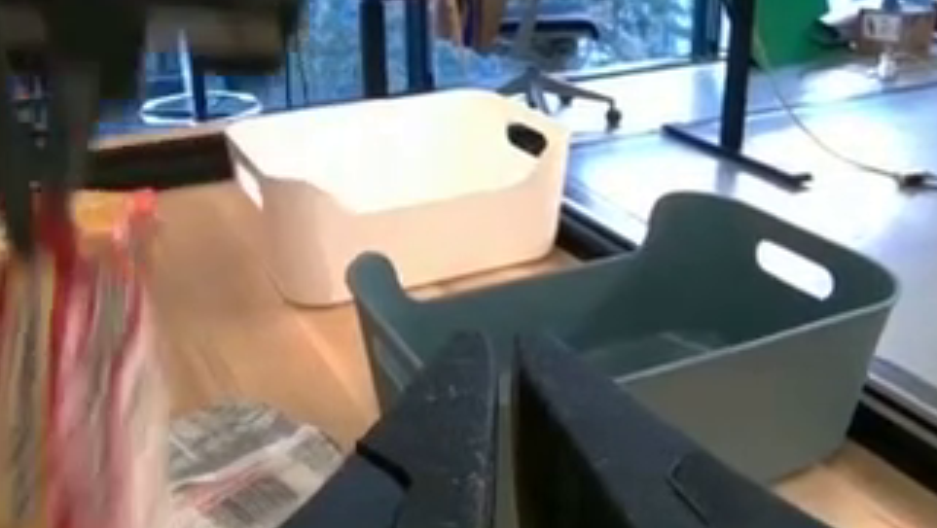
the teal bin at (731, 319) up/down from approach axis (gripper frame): Down: 16 cm
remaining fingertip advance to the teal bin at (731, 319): 32 cm
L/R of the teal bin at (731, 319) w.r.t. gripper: Right
